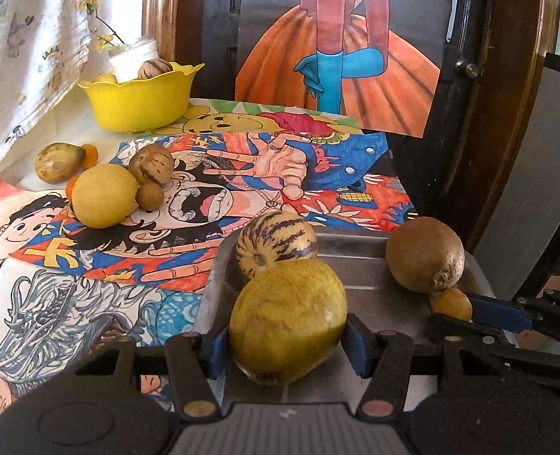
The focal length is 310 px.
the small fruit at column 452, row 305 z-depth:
6.4 inches.
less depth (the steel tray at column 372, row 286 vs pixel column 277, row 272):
Pixel column 277, row 272.
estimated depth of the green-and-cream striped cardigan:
Can't see any green-and-cream striped cardigan.
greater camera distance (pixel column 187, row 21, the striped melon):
Pixel column 187, row 21.
